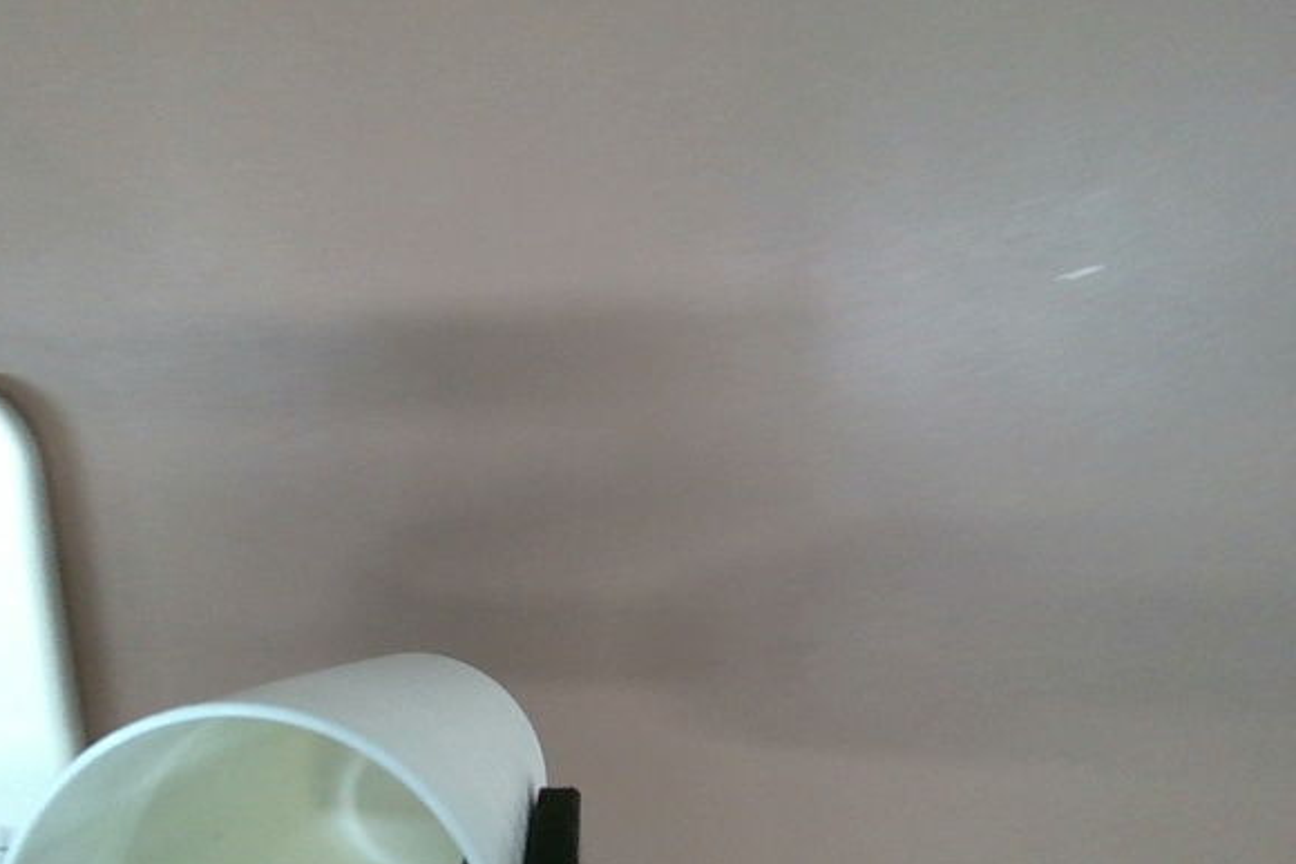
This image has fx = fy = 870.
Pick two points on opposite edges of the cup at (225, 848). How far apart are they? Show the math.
Physical size ≈ 7.4 cm
Endpoints: (11, 853), (522, 842)
Size in pixels = √((522 - 11)² + (853 - 842)²) = 511 px
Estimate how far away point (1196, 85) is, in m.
0.224
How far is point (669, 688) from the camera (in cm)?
28.2
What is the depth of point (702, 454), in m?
0.265
